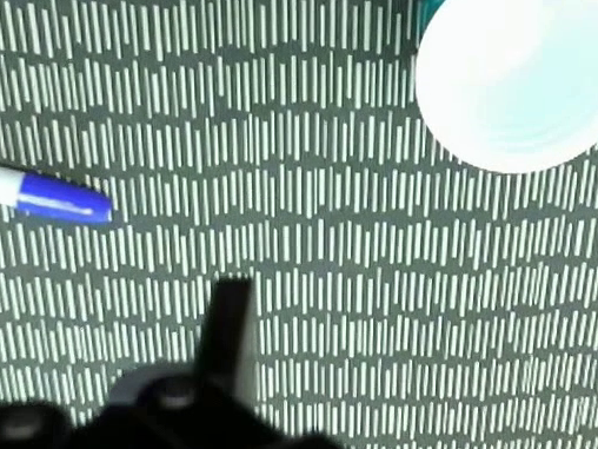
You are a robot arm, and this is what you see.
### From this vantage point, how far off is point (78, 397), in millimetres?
588 mm.

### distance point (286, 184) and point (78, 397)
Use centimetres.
21.0 cm.

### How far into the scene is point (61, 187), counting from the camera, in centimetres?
50.8 cm.

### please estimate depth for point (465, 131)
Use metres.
0.390 m.

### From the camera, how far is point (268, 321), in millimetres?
568 mm.

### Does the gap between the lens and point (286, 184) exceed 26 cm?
Yes.

